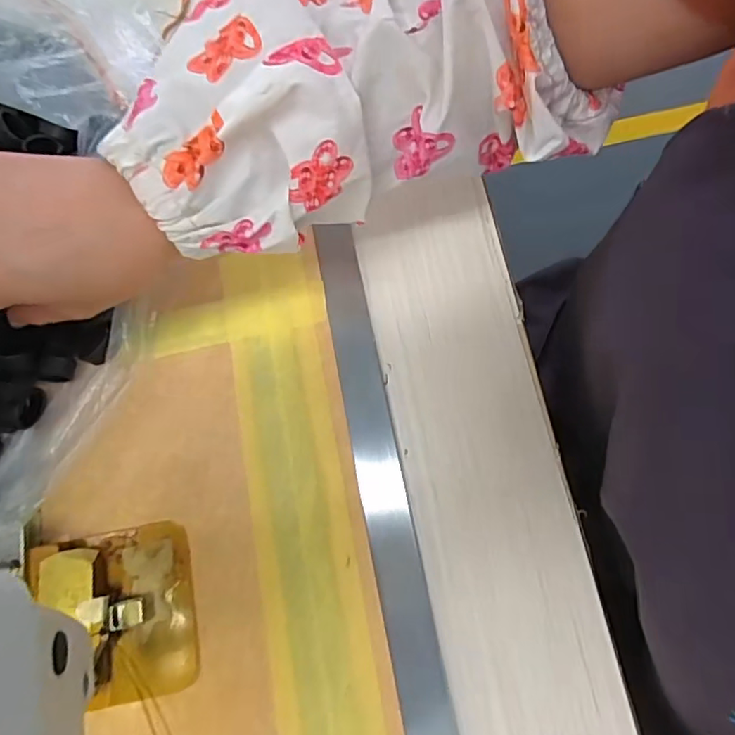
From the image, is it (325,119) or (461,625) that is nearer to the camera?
(325,119)

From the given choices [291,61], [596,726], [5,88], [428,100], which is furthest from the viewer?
[5,88]

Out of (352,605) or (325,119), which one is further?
(352,605)

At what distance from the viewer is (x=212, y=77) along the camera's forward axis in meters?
0.204

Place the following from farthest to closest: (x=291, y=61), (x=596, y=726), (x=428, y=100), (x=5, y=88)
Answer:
(x=5, y=88)
(x=596, y=726)
(x=428, y=100)
(x=291, y=61)

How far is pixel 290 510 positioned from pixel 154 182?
15.9 centimetres

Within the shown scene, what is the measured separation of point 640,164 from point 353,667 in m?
0.444

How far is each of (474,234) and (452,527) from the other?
155 mm

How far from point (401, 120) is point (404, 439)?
0.500 feet

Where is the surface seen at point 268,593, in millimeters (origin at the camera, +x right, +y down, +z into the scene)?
(-45, 105, 274)

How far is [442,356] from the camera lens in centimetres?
29.4

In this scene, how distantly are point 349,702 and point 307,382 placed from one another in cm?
14.7

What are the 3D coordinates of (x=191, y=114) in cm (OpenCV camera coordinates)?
(-6.6, -9.6, 21.0)

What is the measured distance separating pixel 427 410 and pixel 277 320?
0.093 m

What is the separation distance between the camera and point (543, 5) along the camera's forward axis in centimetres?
21.2

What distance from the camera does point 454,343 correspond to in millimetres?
295

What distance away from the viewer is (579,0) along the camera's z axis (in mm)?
213

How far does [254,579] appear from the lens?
0.902 ft

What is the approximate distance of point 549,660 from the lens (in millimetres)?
262

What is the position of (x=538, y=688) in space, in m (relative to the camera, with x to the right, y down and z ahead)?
(0.079, 0.145, 0.260)

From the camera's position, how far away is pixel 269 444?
284 millimetres

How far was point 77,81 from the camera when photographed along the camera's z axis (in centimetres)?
29.3

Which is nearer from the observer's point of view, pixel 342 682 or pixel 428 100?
pixel 428 100
